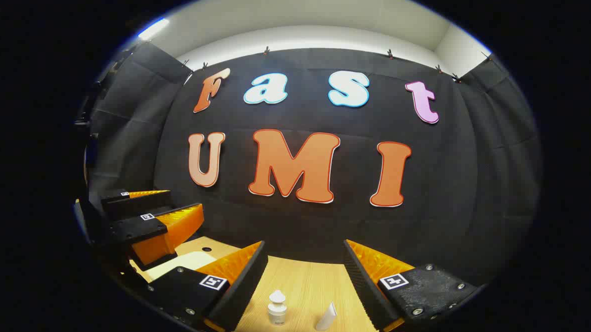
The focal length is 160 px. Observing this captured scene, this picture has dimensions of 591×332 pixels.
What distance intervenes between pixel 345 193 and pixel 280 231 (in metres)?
0.336

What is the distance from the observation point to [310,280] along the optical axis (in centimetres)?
49.5

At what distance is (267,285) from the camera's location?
1.448 ft

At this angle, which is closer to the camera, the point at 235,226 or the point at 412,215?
the point at 412,215

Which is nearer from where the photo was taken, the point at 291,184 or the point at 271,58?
the point at 291,184

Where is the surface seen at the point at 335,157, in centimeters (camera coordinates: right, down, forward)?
(15.5, -4.0, 60.2)

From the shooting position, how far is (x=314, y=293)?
406mm

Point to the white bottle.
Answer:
[278,307]

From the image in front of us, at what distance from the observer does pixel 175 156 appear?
0.752 meters

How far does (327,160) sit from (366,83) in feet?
1.550

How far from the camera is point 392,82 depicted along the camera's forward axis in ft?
1.926

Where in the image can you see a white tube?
(326, 317)

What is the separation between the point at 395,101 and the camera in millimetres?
581

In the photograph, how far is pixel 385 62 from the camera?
1.973 feet

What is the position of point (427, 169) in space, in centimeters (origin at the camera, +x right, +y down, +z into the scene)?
(58.2, 0.9, 53.4)

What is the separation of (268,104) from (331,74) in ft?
1.151

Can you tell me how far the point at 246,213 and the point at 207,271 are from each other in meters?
0.639

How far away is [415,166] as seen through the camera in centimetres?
54.6

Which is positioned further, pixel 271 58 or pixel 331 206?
pixel 271 58
